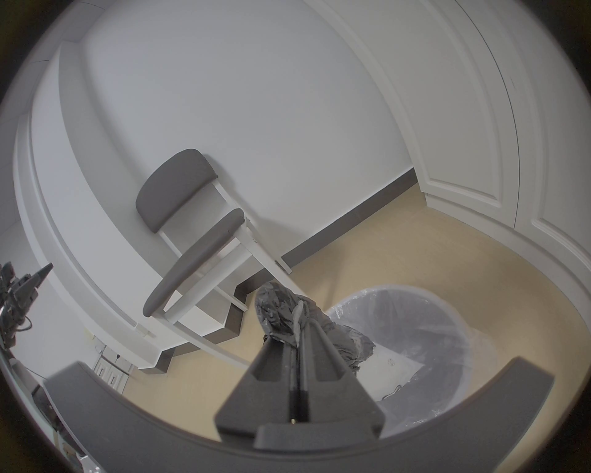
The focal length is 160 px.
sensor-to-surface at (386, 265) distance (mm)	526
estimated depth of the surface at (265, 223) (mm)	766
the surface at (386, 265) / the surface at (265, 223) distance (mm)	557
the surface at (350, 314) or the surface at (352, 146) farther away	surface at (352, 146)
sensor-to-surface at (327, 111) distance (mm)	569
farther of the surface at (287, 142) and the surface at (285, 198)	surface at (285, 198)
